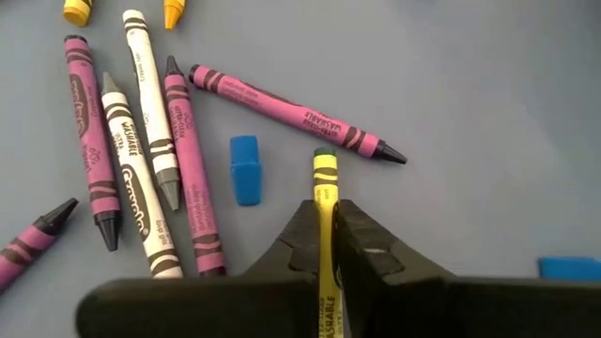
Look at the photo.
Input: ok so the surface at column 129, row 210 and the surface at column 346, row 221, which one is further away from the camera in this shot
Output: The surface at column 129, row 210
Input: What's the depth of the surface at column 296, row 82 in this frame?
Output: ~5.1 inches
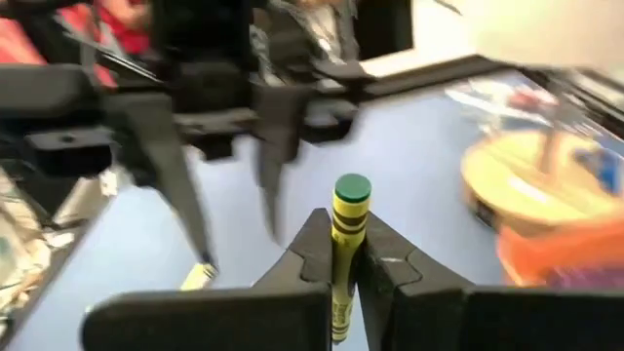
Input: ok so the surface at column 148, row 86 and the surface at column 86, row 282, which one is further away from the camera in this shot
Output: The surface at column 86, row 282
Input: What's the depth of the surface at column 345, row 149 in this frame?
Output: ~19.1 inches
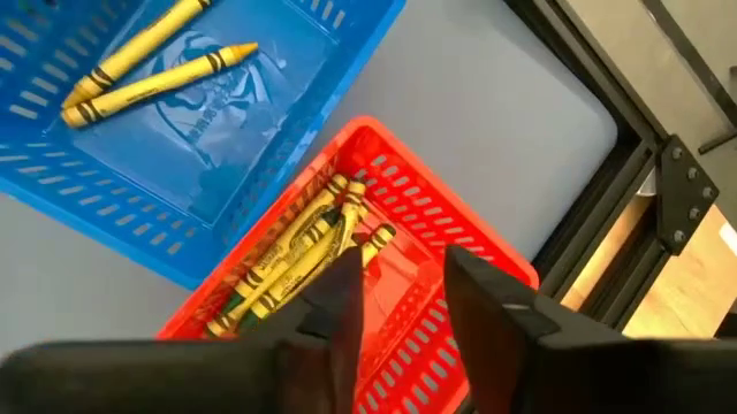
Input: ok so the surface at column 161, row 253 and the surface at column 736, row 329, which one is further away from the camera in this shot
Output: The surface at column 736, row 329
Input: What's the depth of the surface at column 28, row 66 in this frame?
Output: ~5.6 inches
